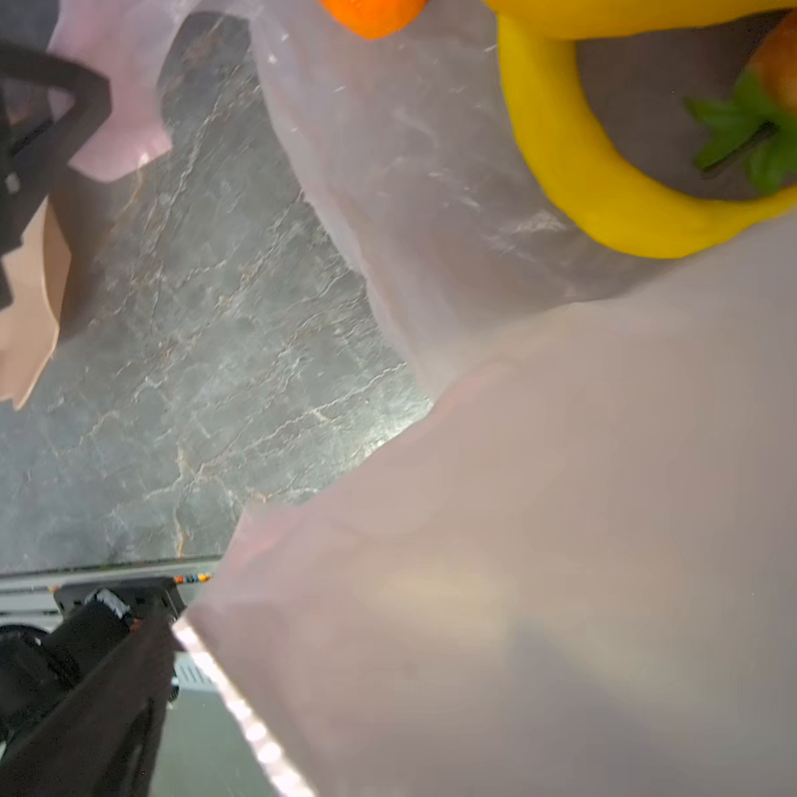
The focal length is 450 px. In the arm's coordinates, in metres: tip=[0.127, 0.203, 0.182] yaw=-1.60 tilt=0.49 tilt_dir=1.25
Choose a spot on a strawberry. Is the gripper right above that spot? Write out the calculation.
Strawberry: at (772, 123)
Where the gripper would land: (476, 388)
Gap right in the image: about 0.091 m
Gap up in the image: about 0.109 m
Image right, in the arm's axes = (cos(yaw), sin(yaw)) = (cos(-1.60), sin(-1.60)) = (-0.029, -1.000)
Image up, in the arm's axes = (-sin(yaw), cos(yaw)) = (1.000, -0.029)
Move = gap right * image right + gap up * image up = 0.091 * (-0.029, -1.000) + 0.109 * (1.000, -0.029) = (0.106, -0.094) m
Target = tip + move = (0.127, 0.203) + (0.106, -0.094) = (0.233, 0.109) m
Length of the move = sqrt(0.106^2 + (-0.094)^2) = 0.142 m
Lined up (within 0.02 m)? 0.142 >= 0.02, so no
